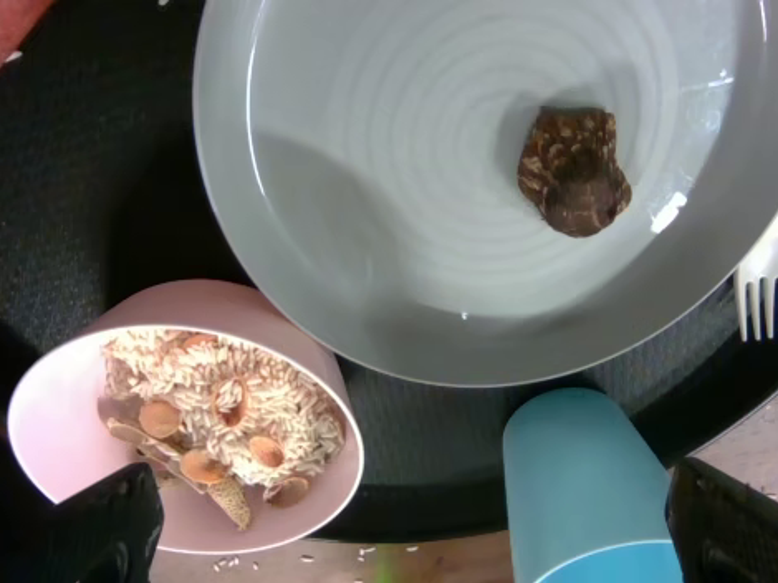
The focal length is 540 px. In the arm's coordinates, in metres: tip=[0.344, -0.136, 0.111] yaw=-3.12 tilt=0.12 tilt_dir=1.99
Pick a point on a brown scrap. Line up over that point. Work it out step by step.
Brown scrap: pixel (573, 166)
Spot straight below the gripper: (402, 223)
Gap right in the image ≈ 0.051 m
Gap up in the image ≈ 0.027 m
Image right, in the arm's axes = (cos(yaw), sin(yaw)) = (cos(-3.12), sin(-3.12)) = (-1.000, -0.022)
Image up, in the arm's axes = (-sin(yaw), cos(yaw)) = (0.022, -1.000)
Move = gap right * image right + gap up * image up = 0.051 * (-1.000, -0.022) + 0.027 * (0.022, -1.000) = (-0.050, -0.028) m
Target = tip + move = (0.344, -0.136) + (-0.050, -0.028) = (0.294, -0.164) m
Length of the move = sqrt((-0.050)^2 + (-0.028)^2) = 0.057 m
Lined up before the move (within 0.02 m)? 0.057 >= 0.02, so no
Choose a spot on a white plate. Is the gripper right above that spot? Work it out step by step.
White plate: pixel (434, 197)
Spot straight below the gripper: (402, 223)
Gap right in the image ≈ 0.010 m
Gap up in the image ≈ 0.009 m
Image right, in the arm's axes = (cos(yaw), sin(yaw)) = (cos(-3.12), sin(-3.12)) = (-1.000, -0.022)
Image up, in the arm's axes = (-sin(yaw), cos(yaw)) = (0.022, -1.000)
Move = gap right * image right + gap up * image up = 0.010 * (-1.000, -0.022) + 0.009 * (0.022, -1.000) = (-0.010, -0.009) m
Target = tip + move = (0.344, -0.136) + (-0.010, -0.009) = (0.334, -0.145) m
Length of the move = sqrt((-0.010)^2 + (-0.009)^2) = 0.013 m
Lined up (within 0.02 m)? 0.013 < 0.02, so yes
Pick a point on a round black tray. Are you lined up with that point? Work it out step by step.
Round black tray: pixel (70, 232)
Spot straight below the gripper: (402, 223)
Gap right in the image ≈ -0.116 m
Gap up in the image ≈ -0.002 m
Image right, in the arm's axes = (cos(yaw), sin(yaw)) = (cos(-3.12), sin(-3.12)) = (-1.000, -0.022)
Image up, in the arm's axes = (-sin(yaw), cos(yaw)) = (0.022, -1.000)
Move = gap right * image right + gap up * image up = -0.116 * (-1.000, -0.022) + (-0.002) * (0.022, -1.000) = (0.116, 0.005) m
Target = tip + move = (0.344, -0.136) + (0.116, 0.005) = (0.460, -0.131) m
Length of the move = sqrt(0.116^2 + 0.005^2) = 0.116 m
Lined up (within 0.02 m)? 0.116 >= 0.02, so no
